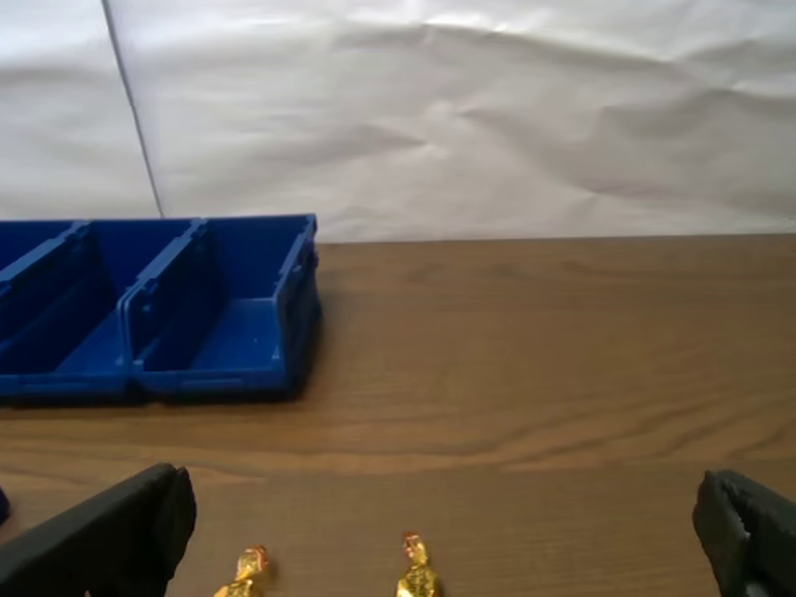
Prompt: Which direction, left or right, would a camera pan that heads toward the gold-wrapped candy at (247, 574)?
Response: Left.

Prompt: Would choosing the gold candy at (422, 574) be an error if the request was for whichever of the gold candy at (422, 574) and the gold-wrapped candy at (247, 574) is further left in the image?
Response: Yes.

